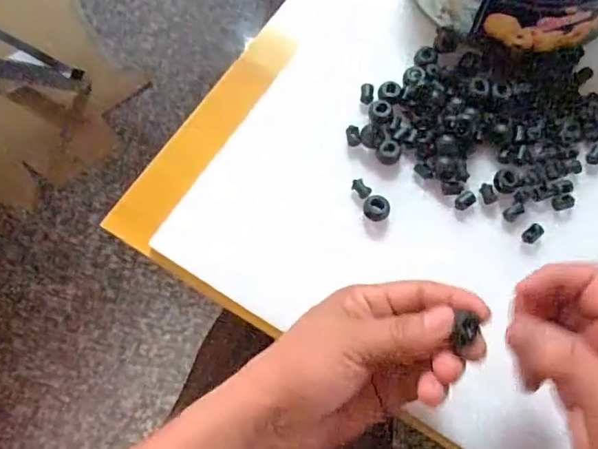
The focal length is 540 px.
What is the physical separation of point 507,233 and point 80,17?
107.5 cm

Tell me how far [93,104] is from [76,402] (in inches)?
21.81

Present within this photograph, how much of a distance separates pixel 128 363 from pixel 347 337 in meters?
0.666

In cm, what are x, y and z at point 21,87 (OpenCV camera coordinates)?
(-51.5, -25.5, 105.0)

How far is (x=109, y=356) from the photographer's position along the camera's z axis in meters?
0.851

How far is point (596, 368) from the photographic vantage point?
0.227m

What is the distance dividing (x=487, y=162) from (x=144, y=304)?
0.652 meters

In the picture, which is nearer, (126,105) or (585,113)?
(585,113)

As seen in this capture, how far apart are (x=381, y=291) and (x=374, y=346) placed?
38 millimetres

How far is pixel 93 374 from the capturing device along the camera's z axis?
0.840 m

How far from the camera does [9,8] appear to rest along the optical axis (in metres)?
1.222

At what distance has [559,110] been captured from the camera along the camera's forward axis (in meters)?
0.384

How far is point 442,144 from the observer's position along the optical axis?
0.376 metres

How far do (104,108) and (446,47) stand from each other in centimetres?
82.3

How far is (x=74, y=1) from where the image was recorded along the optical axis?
1160mm

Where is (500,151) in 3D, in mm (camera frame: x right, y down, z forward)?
(144, -52, 377)

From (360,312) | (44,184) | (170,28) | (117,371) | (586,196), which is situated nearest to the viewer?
(360,312)

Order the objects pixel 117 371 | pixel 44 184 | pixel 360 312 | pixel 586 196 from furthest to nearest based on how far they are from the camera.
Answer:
pixel 44 184, pixel 117 371, pixel 586 196, pixel 360 312

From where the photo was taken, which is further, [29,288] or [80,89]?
[80,89]

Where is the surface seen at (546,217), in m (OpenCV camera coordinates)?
(0.173, -0.005, 0.368)

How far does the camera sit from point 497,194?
0.371 meters

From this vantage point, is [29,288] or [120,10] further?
[120,10]

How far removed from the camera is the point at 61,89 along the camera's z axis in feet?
3.461
